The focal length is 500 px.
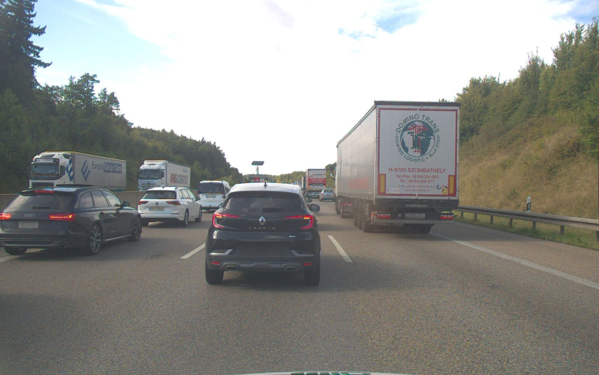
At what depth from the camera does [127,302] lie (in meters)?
6.60

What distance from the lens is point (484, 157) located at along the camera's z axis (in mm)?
46094

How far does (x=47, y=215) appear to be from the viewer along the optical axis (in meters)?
10.1

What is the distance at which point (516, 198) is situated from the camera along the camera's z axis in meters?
28.6

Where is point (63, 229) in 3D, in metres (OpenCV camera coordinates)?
(-4.84, 0.86, 10.13)

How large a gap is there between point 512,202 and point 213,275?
24.5 meters

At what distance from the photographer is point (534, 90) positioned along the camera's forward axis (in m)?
50.4

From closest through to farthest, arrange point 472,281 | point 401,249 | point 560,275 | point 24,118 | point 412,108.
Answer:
point 472,281 → point 560,275 → point 401,249 → point 412,108 → point 24,118

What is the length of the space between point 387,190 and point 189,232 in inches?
271

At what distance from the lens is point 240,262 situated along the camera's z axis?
7163 mm

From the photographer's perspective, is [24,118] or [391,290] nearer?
[391,290]

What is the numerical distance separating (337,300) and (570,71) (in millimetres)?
46460

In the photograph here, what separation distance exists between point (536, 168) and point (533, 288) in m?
26.7

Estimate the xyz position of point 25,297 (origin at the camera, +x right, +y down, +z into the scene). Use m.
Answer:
(-3.79, 1.46, 6.85)

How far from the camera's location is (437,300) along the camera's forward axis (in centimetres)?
697

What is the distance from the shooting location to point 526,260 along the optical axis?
435 inches

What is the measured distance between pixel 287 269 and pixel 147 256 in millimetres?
4906

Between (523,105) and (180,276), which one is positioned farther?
(523,105)

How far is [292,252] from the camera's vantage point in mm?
7205

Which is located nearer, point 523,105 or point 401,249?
point 401,249

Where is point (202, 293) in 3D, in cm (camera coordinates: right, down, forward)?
(-146, 148, 719)

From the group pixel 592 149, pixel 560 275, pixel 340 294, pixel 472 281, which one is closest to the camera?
pixel 340 294

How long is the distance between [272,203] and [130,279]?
2714 mm
